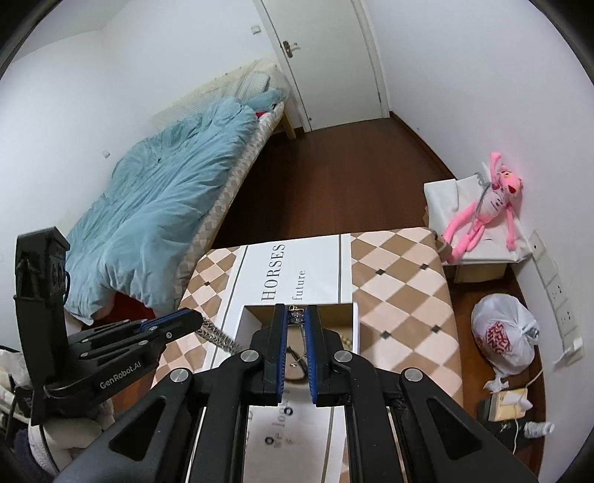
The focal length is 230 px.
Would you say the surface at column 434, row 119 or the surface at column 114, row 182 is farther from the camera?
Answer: surface at column 114, row 182
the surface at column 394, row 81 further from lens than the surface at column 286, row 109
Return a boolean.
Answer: False
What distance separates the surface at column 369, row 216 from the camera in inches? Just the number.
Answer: 44.3
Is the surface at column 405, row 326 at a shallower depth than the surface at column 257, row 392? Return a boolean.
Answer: False
